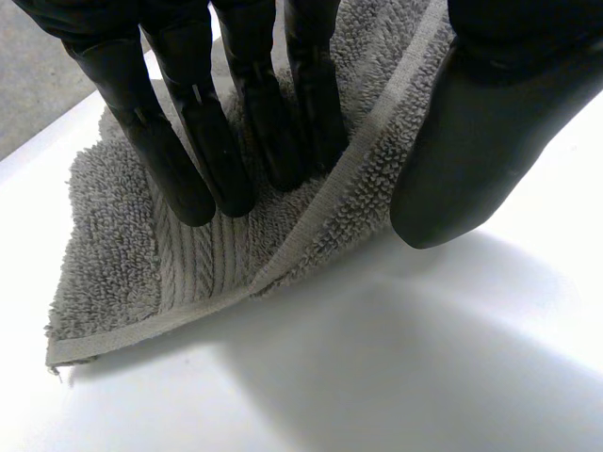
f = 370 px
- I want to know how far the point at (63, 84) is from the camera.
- 57.1 cm.
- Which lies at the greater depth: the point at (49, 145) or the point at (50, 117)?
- The point at (50, 117).
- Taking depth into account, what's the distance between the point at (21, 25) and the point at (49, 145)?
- 19.2 cm.
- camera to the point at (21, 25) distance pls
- 52.0 cm.
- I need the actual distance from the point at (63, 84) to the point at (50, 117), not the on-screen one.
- 5.6 cm.
